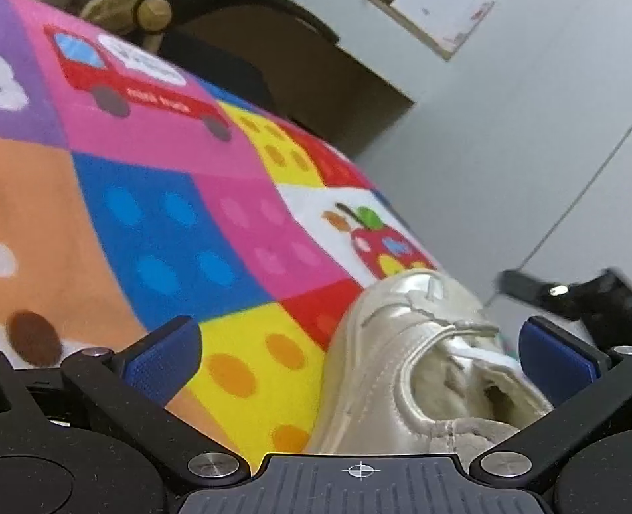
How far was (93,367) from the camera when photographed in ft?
0.296

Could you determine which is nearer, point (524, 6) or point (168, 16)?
point (168, 16)

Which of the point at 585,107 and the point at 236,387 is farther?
the point at 585,107

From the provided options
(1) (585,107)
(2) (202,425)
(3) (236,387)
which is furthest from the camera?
(1) (585,107)

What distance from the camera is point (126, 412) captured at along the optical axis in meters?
0.075

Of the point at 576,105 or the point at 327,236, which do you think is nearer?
the point at 327,236

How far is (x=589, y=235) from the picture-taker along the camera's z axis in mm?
695

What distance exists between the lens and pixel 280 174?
0.402 metres

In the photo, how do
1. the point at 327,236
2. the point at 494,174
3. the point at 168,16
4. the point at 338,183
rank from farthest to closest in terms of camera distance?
the point at 494,174
the point at 168,16
the point at 338,183
the point at 327,236

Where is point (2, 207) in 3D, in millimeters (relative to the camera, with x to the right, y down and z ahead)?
(-123, -16, 165)

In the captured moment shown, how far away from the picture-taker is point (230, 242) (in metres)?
0.286

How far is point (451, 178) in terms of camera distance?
43.52 inches

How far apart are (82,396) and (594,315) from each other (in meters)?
0.256

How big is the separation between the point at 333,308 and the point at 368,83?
161.9 centimetres

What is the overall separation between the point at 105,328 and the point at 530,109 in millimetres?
994

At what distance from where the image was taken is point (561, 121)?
0.843 m

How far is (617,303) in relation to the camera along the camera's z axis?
0.750 feet

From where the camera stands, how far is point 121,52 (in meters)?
0.329

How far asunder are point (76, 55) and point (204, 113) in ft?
0.377

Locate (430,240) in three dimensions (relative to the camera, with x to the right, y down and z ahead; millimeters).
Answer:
(252, -36, 1074)

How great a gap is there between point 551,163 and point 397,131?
697mm

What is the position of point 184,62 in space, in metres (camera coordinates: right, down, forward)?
(-0.285, -0.407, 0.971)

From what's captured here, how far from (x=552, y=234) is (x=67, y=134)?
0.757 m
